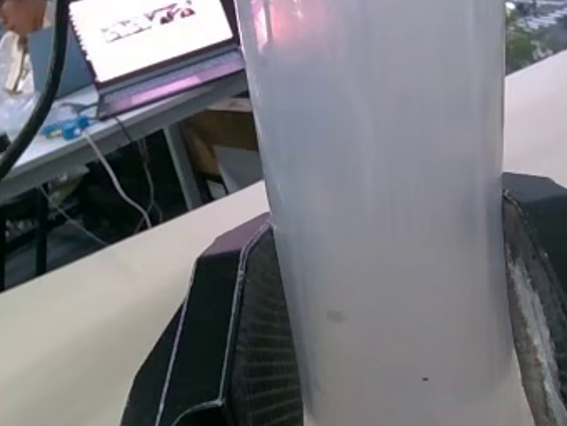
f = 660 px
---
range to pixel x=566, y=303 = 64 mm
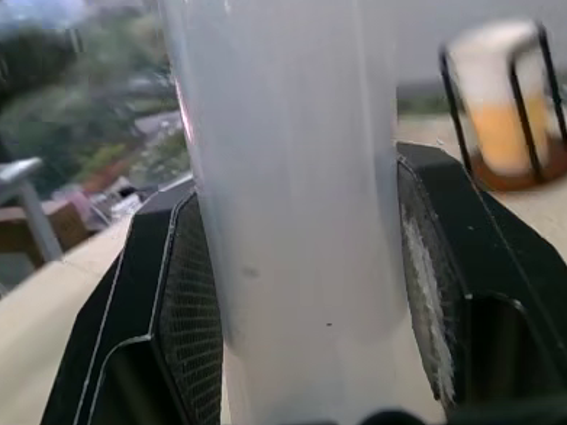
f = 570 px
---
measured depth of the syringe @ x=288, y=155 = 83 mm
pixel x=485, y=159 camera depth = 517 mm
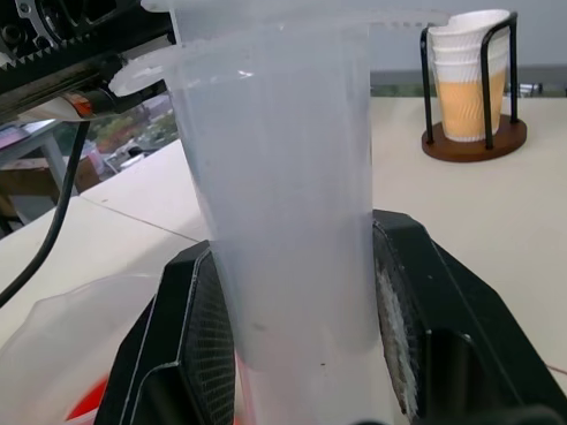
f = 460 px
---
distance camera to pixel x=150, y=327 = 68 mm
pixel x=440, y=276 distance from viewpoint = 71 mm
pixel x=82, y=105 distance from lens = 124 mm
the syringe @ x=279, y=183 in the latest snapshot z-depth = 79 mm
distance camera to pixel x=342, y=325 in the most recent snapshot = 90 mm
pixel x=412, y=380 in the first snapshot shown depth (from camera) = 87 mm
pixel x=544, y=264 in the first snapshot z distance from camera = 68 mm
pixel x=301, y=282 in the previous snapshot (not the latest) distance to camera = 90 mm
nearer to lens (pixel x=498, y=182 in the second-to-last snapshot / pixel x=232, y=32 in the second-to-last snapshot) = pixel x=232, y=32 in the second-to-last snapshot
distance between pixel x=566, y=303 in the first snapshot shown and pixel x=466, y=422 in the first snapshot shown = 32 mm
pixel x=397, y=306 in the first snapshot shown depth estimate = 85 mm
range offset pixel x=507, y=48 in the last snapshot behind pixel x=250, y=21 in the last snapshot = 395 mm
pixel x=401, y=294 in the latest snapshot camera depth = 72 mm
